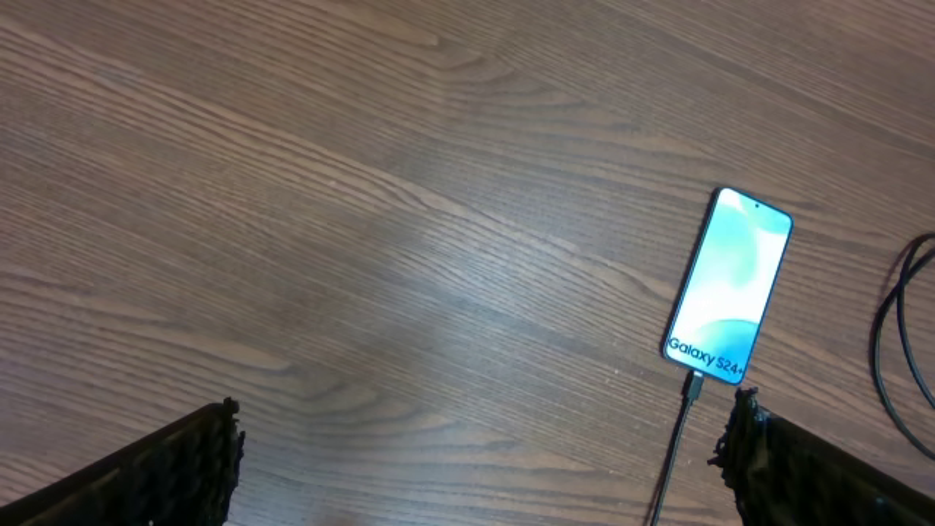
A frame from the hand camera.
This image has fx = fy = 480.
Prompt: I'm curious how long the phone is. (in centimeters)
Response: 15.5 cm

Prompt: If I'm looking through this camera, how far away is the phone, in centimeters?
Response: 39.6 cm

